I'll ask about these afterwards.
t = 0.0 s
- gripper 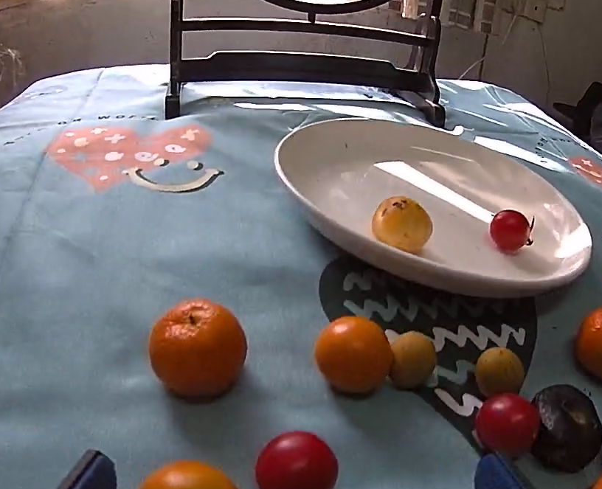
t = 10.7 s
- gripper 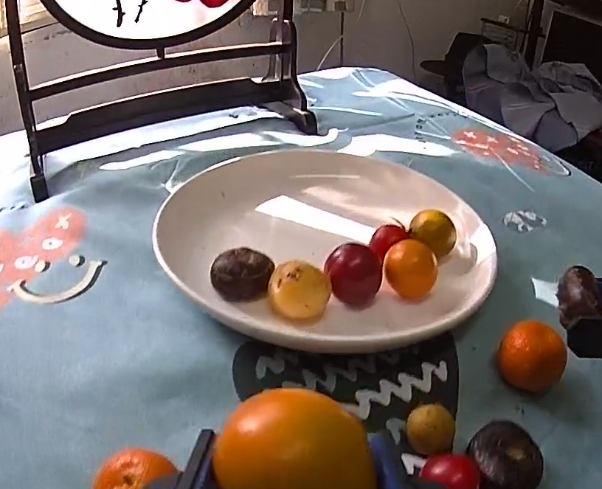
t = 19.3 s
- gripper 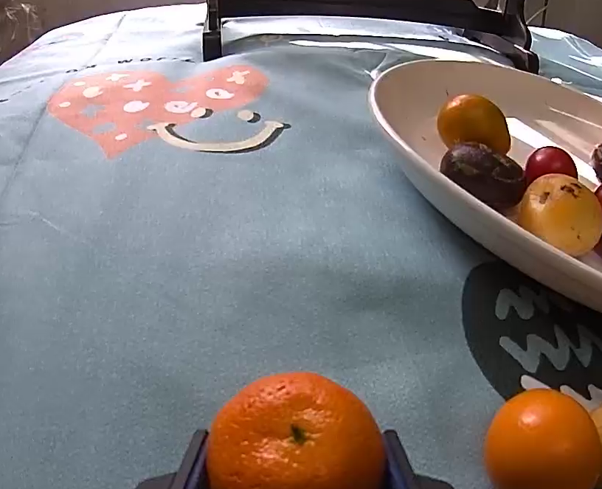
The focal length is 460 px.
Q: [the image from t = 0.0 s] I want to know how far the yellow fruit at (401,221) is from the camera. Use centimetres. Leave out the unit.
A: 27.4
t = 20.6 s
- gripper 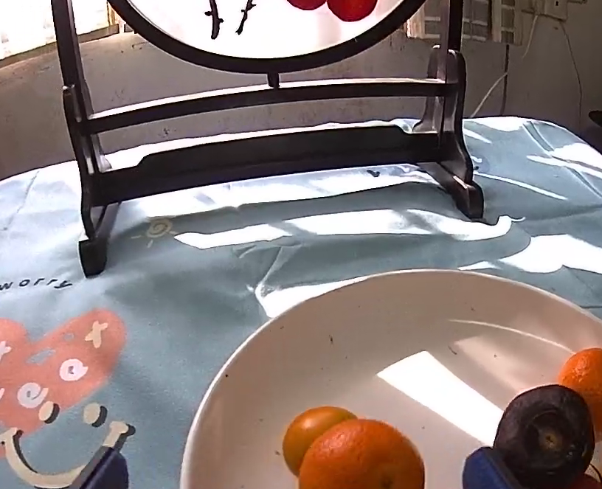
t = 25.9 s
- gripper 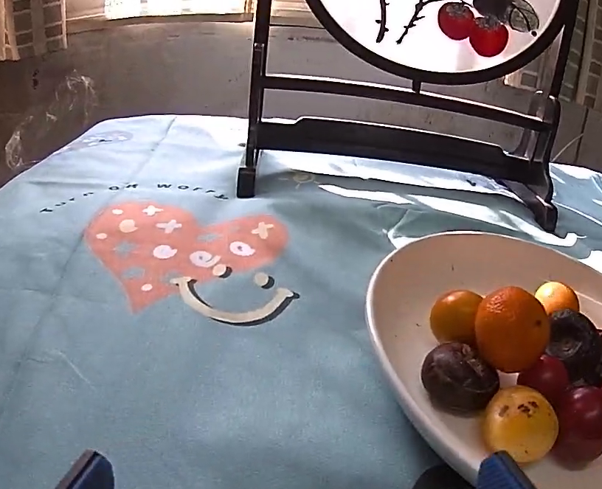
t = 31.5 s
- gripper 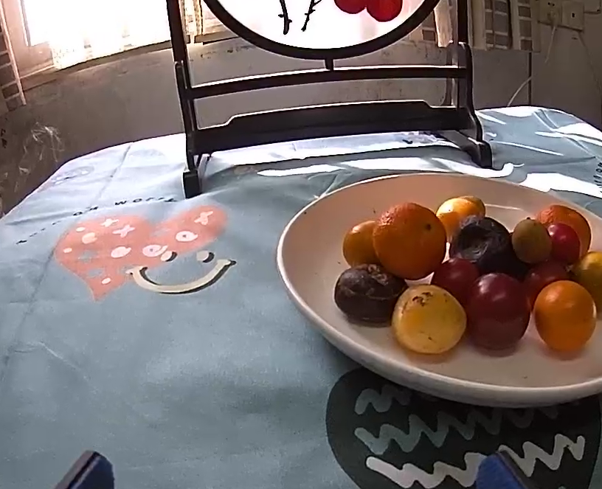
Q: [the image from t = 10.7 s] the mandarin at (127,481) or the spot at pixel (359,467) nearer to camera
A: spot at pixel (359,467)
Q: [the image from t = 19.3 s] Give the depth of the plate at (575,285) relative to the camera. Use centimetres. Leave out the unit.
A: 14.2
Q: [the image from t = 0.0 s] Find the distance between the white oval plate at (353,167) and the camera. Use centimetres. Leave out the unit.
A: 40.1
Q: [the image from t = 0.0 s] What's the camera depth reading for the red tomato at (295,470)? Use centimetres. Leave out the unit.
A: 14.5
